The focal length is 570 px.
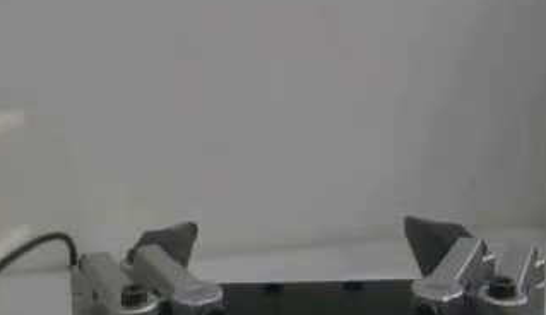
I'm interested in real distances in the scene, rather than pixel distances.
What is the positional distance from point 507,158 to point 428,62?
0.15 m

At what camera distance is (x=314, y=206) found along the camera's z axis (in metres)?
0.63

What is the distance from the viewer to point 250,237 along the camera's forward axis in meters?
0.63

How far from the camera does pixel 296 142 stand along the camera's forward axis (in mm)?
618

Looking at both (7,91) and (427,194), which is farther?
(427,194)

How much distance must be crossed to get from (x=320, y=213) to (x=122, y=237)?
0.707ft

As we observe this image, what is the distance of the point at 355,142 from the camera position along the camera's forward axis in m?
0.62

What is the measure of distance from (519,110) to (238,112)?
325mm

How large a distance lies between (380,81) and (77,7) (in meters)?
0.33

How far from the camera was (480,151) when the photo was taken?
25.44 inches

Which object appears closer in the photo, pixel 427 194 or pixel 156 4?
pixel 156 4

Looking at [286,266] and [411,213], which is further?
[411,213]

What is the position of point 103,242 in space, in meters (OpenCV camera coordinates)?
(-0.179, 0.089, 0.612)

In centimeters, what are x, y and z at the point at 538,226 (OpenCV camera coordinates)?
(31.7, 8.2, 67.0)

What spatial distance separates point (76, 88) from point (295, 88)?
0.23 metres

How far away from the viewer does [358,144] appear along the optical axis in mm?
626

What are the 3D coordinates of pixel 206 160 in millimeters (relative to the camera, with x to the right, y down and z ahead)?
(-71, 2, 609)

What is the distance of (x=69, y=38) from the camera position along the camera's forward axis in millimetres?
572

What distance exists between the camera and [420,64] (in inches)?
24.42

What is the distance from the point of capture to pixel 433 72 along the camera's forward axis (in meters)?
0.62

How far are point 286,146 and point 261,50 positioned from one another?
0.11 m
